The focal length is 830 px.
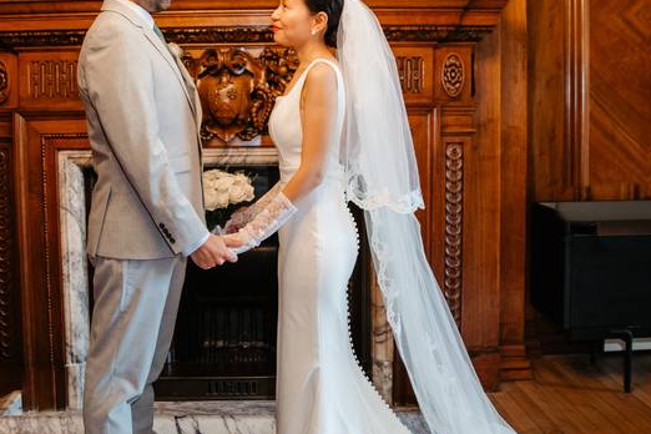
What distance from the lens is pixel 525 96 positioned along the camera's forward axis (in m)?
4.45

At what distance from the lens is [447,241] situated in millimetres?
4049

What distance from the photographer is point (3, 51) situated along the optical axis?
3722mm

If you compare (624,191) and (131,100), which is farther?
(624,191)

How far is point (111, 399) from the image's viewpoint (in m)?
2.56

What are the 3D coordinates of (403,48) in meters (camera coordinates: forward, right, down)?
(3.88, 0.36, -0.79)

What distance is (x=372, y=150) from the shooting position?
2.78m

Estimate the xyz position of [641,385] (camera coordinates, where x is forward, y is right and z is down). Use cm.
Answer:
(443, 160, 85)

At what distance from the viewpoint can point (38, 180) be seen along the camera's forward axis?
3.81 meters

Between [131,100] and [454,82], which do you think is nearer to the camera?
[131,100]

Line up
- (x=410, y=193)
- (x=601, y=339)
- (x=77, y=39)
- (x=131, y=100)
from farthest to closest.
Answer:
(x=601, y=339)
(x=77, y=39)
(x=410, y=193)
(x=131, y=100)

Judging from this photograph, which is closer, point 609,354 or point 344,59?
point 344,59

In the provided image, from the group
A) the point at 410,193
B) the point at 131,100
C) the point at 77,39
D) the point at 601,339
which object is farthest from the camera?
the point at 601,339

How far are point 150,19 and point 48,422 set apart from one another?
1.95 m

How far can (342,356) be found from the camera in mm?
2809

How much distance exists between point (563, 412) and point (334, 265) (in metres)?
1.80

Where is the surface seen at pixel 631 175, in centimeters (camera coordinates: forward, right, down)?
(492, 175, -25)

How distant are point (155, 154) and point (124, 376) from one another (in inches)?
28.3

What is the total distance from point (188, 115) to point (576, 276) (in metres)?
2.41

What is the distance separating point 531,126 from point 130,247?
9.57 feet

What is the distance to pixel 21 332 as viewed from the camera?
393 cm

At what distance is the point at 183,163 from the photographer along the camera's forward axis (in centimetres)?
267

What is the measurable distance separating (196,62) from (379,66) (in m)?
1.28
